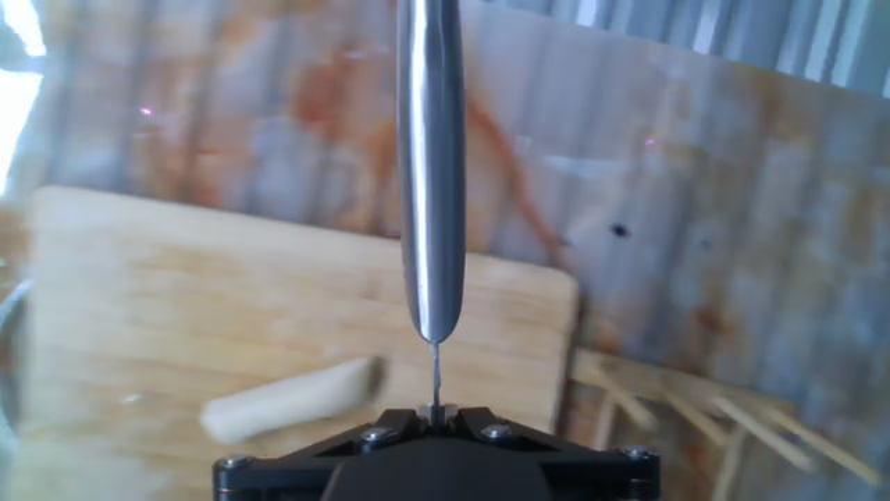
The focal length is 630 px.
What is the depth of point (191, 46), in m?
0.388
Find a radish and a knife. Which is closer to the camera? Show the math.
Radish: pixel (291, 397), depth: about 38.7 cm
Knife: pixel (427, 166), depth: about 14.8 cm
Compare the depths: 14.8 < 38.7
Answer: knife
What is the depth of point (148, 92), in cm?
38.9
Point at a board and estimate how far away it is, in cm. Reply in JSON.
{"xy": [166, 306], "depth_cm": 38.8}
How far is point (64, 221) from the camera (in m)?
0.377
